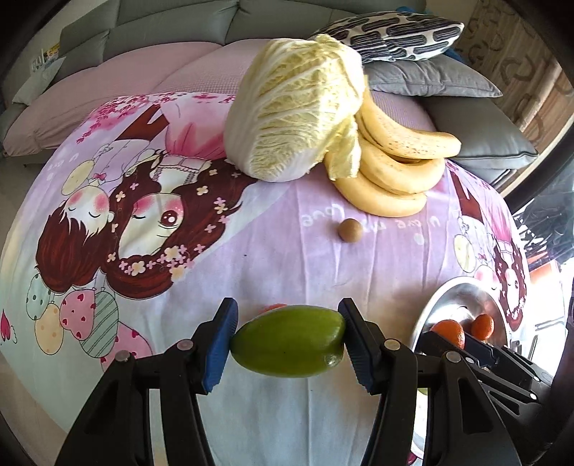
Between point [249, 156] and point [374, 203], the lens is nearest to point [249, 156].
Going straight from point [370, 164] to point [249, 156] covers 12.5 cm.
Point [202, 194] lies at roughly 22.8 cm from the camera.
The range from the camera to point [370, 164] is 20.9 cm.
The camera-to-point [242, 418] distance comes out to 14.6 cm.
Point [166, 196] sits 22.0 cm from the camera.
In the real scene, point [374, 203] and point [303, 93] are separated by 15.6 cm, point to point.
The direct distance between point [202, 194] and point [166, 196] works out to 4.4 cm.
